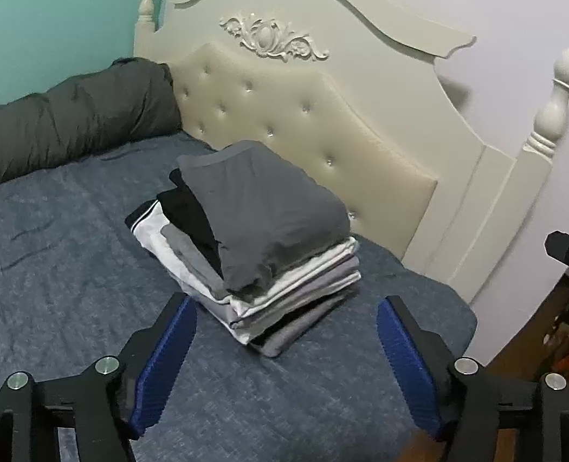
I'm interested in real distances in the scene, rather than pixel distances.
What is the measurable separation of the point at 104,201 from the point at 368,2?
2.592 feet

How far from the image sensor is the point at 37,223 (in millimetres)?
663

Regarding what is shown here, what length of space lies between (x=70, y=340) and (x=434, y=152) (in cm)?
77.7

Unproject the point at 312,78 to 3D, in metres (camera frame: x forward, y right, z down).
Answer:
(0.717, 0.066, -0.352)

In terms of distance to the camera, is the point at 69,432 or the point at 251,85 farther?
the point at 251,85

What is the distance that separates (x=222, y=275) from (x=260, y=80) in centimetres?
59.6

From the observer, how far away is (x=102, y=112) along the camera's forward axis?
86.5 centimetres

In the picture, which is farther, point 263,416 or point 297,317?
point 297,317

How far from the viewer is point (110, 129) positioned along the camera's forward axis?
2.957 feet

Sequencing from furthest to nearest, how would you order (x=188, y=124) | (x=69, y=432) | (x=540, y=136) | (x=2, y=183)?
(x=188, y=124), (x=2, y=183), (x=540, y=136), (x=69, y=432)

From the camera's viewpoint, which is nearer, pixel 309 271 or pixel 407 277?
pixel 309 271

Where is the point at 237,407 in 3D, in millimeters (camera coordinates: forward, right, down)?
(448, -70, 264)

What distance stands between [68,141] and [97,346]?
66.7cm

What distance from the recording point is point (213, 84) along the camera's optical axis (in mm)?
929

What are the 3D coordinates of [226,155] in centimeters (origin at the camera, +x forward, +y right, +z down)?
(53.3, -9.5, -12.2)

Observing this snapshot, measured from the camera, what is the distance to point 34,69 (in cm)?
87.8

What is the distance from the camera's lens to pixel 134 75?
3.020 feet

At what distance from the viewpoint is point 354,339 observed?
1.849ft

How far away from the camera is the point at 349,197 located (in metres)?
0.779

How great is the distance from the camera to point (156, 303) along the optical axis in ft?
1.922

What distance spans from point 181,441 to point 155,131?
3.057 ft

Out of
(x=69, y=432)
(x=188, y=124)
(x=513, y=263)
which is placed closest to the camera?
(x=69, y=432)

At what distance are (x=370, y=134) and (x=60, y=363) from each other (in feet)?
2.467
